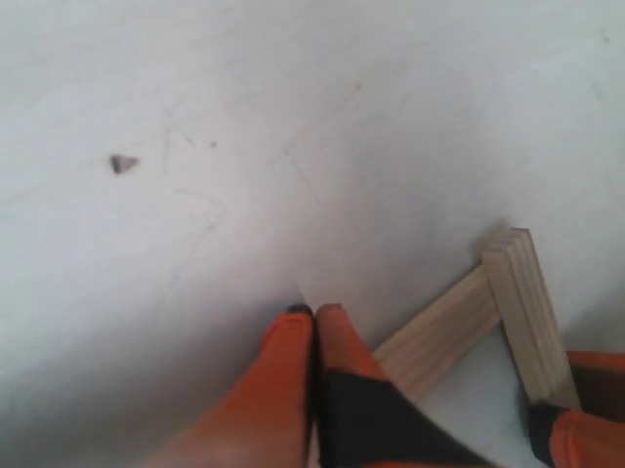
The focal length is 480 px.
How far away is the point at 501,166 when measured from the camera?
0.563 feet

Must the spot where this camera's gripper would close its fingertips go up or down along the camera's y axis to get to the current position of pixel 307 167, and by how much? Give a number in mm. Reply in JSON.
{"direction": "up", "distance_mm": 44}

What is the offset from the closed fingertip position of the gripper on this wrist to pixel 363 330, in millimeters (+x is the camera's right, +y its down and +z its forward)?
(13, 2, 17)

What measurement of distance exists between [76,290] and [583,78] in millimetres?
202

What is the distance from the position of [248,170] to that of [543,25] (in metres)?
0.139

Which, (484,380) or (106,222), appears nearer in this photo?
(106,222)

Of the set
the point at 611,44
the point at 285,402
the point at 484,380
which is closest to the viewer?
the point at 285,402

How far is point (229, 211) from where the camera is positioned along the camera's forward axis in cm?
11.9

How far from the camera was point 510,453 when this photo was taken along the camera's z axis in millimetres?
165

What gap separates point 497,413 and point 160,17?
0.158 meters

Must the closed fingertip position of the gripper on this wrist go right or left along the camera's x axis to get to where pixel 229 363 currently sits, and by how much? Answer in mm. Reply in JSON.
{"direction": "left", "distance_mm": 21}

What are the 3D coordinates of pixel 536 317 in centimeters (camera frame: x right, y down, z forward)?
(7.3, 3.4, 15.6)

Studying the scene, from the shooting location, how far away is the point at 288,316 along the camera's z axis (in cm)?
10.7

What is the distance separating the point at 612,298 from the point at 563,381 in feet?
0.207

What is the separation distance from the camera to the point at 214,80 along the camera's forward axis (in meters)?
0.119

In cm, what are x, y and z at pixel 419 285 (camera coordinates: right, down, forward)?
(3.4, 2.3, 14.9)

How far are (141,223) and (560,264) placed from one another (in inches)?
6.13

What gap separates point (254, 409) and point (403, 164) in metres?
0.096

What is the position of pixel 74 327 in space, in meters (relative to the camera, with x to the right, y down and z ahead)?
(-0.049, 0.024, 0.101)

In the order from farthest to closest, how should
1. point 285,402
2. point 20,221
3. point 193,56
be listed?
1. point 193,56
2. point 20,221
3. point 285,402

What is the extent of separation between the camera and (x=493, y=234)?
167mm

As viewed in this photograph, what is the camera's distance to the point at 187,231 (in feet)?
0.373

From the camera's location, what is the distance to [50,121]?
100 millimetres

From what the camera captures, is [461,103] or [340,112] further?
[461,103]

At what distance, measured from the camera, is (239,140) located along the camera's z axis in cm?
12.1

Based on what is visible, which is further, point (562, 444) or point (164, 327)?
point (562, 444)

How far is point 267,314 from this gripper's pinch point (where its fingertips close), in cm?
1.4
